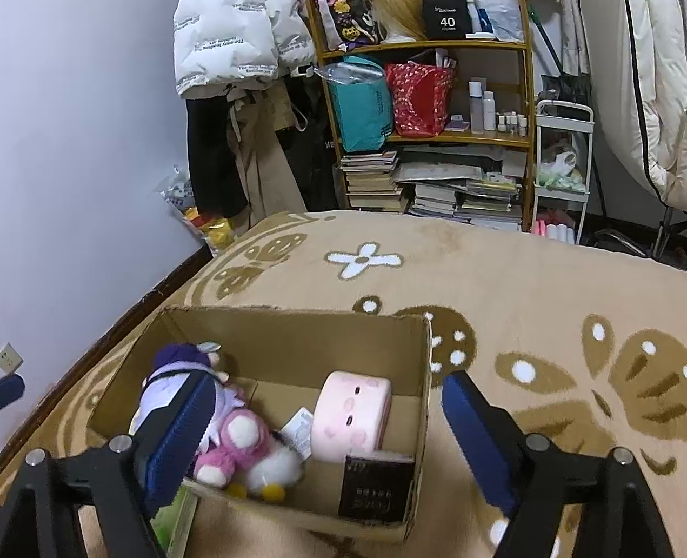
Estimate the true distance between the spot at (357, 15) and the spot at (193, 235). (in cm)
107.7
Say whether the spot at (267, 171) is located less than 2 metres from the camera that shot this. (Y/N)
Y.
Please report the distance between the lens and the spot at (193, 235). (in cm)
131.8
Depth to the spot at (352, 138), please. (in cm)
105.3
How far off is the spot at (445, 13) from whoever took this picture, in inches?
28.8
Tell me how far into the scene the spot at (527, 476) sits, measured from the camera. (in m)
0.061
